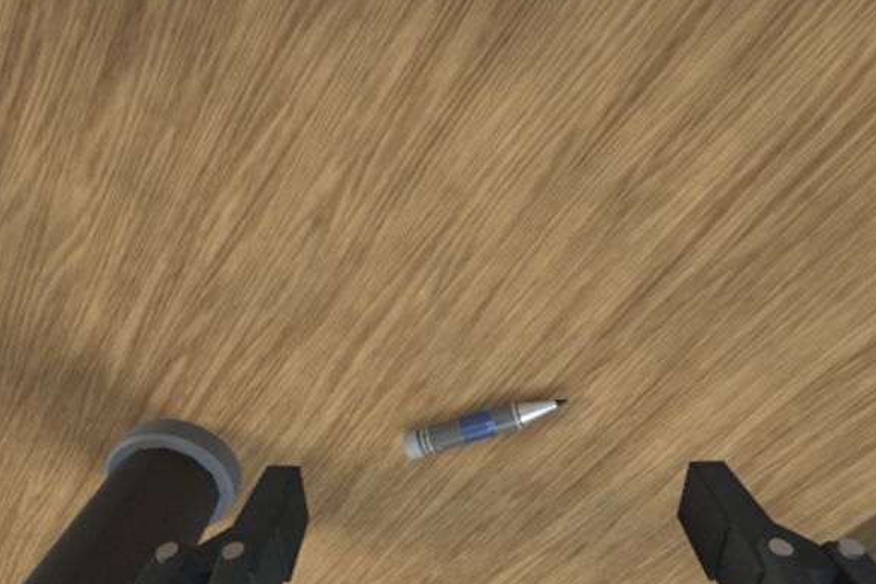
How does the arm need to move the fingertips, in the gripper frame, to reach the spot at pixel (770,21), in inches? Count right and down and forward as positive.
[5.6, -4.9, 7.5]
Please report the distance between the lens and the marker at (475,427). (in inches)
14.1
